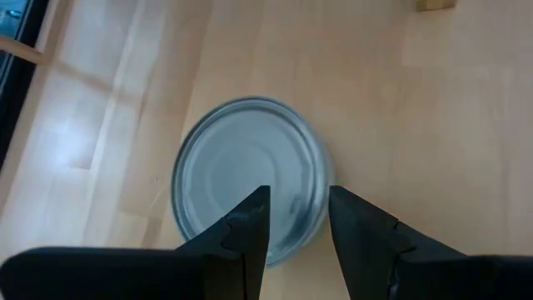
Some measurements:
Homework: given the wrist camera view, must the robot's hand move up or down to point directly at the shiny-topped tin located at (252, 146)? up
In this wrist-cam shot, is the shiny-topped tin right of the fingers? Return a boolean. False
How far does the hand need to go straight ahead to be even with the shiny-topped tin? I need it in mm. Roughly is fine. 23
